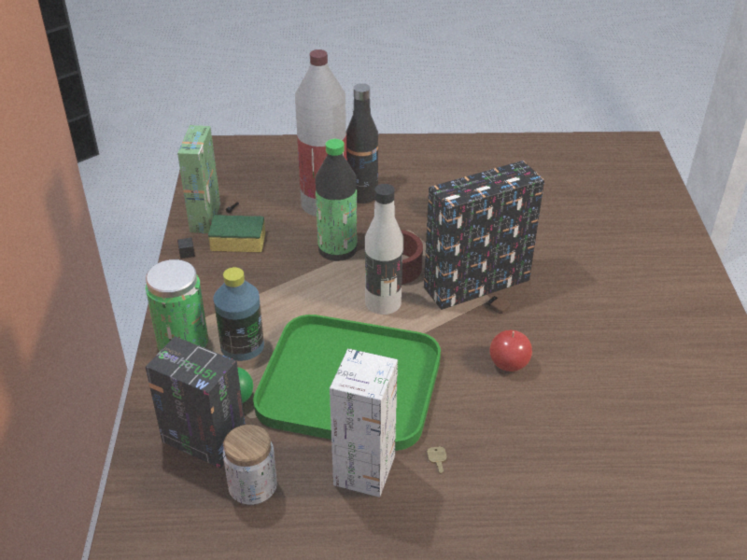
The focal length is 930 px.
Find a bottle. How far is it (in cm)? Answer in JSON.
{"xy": [384, 255], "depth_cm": 145.8}
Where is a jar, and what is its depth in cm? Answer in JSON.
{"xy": [249, 464], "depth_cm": 119.9}
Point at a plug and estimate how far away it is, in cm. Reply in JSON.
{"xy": [499, 304], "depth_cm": 154.4}
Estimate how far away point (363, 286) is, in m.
1.595
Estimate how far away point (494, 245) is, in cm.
151.1
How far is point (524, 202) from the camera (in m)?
1.479
